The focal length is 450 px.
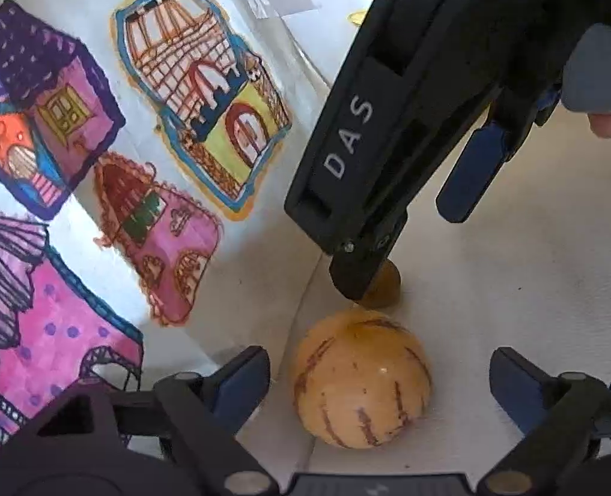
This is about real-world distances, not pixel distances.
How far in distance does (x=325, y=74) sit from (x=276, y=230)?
139 millimetres

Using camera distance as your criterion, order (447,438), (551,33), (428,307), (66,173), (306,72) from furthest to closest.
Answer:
(306,72) > (428,307) > (447,438) > (66,173) > (551,33)

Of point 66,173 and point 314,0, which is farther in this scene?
point 314,0

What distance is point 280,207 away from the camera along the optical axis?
0.656 feet

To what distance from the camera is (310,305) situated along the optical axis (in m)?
0.198

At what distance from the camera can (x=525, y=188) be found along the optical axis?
0.711 feet

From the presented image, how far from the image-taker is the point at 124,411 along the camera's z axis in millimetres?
90

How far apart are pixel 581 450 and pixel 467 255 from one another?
0.154 m

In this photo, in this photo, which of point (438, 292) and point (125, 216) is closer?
point (125, 216)

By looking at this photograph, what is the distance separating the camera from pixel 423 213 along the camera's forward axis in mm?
254

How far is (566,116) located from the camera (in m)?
0.241

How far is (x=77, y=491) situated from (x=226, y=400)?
0.190 ft

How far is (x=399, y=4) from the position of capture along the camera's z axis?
0.076 metres

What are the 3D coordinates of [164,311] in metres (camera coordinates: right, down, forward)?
(-0.045, 0.020, 0.136)

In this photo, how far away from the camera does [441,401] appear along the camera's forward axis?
0.516ft

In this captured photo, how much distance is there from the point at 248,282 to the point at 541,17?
0.134 meters

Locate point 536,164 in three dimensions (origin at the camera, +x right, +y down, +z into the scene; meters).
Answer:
(0.129, -0.048, 0.225)

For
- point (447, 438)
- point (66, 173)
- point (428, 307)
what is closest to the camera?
point (66, 173)

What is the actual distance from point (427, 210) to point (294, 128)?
3.60 inches

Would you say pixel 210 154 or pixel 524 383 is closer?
pixel 524 383

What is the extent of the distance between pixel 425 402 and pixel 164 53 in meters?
0.167

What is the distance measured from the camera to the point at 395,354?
0.459ft

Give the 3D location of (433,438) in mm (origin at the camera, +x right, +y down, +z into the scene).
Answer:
(45, 70, 148)
